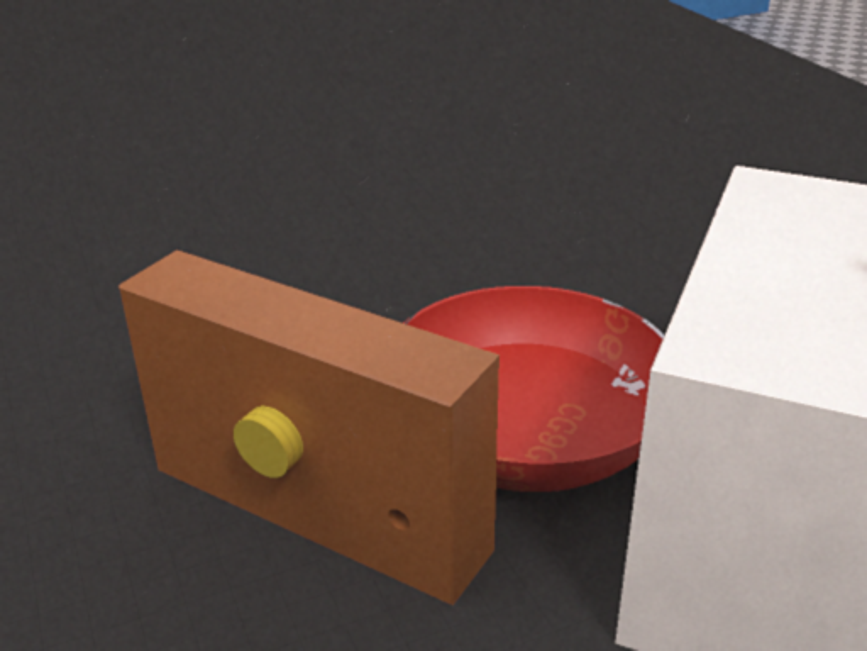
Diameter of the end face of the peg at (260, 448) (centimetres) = 1.7cm
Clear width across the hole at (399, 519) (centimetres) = 0.6cm
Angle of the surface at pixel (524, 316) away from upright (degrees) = 27 deg
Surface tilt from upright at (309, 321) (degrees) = 90 deg
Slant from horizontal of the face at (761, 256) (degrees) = 0 deg
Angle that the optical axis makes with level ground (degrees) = 33 deg
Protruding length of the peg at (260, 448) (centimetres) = 0.6cm
